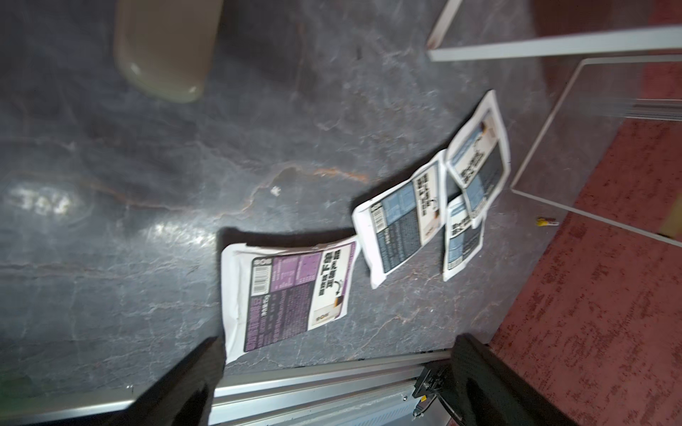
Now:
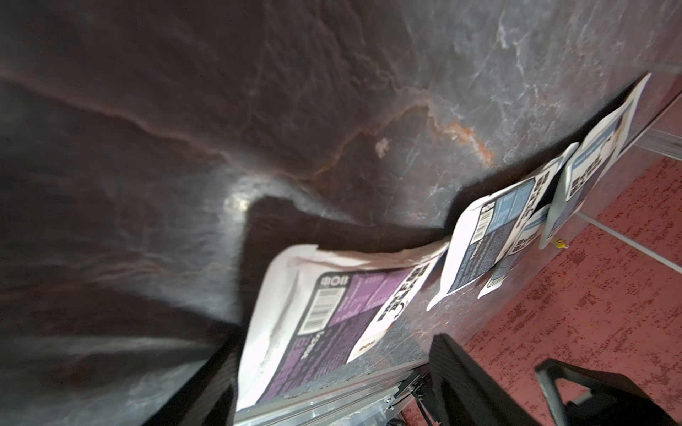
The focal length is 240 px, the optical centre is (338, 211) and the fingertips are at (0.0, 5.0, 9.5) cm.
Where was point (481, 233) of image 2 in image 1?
[382, 224]
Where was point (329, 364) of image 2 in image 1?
[291, 327]
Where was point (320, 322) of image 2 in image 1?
[263, 287]
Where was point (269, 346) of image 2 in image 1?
[238, 305]
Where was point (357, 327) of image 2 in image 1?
[301, 297]
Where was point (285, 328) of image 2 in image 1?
[243, 293]
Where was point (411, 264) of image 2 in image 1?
[318, 250]
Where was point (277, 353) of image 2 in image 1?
[243, 309]
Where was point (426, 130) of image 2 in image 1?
[300, 176]
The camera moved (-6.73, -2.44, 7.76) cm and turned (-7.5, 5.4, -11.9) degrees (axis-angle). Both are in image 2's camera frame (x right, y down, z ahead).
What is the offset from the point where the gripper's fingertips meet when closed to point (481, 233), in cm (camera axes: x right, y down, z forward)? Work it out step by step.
Same point in image 1: (382, 224)
Lens distortion: small
Without the rotation = (382, 224) rotated by (7.5, -5.4, 11.9) degrees = (359, 199)
Disparity in x = 359 - 481 = -122 px
Pixels from centre = 359 - 338 = 21 px
Depth = (focal length * move right - pixels from centre * move ahead) / disparity = (240 * (-6.73) - 21 * 7.76) / (-122) = (-1615.2 - 162.96) / (-122) = -1778.16 / (-122) = 14.6 cm
Right of the camera = (x - centre x) * depth / focal length = (481 - 338) * 14.6 / 240 = 8.7 cm
Down from the camera = (y - centre y) * depth / focal length = (233 - 211) * 14.6 / 240 = 1.3 cm
From the fingertips = (right, down, depth) - fingertips = (8.7, 1.3, 14.6) - (0.0, 5.0, 9.5) = (8.7, -3.7, 5.1) cm
Would the fingertips close on that exact spot? no
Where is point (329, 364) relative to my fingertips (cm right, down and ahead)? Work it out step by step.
Same point in image 1: (291, 327)
Lens distortion: small
Without the rotation = (291, 327) rotated by (7.5, -5.4, 11.9) degrees = (251, 279)
Disparity in y = 279 - 364 = -85 px
Pixels from centre = 279 - 211 = 68 px
Depth = (focal length * move down - pixels from centre * move ahead) / disparity = (240 * (-2.44) - 68 * 7.76) / (-85) = (-585.6 - 527.68) / (-85) = -1113.28 / (-85) = 13.1 cm
Right of the camera ~ -0.5 cm
Down from the camera ~ 7.8 cm
From the fingertips = (right, down, depth) - fingertips = (-0.5, 7.8, 13.1) - (0.0, 5.0, 9.5) = (-0.5, 2.8, 3.6) cm
Would the fingertips close on that exact spot? no
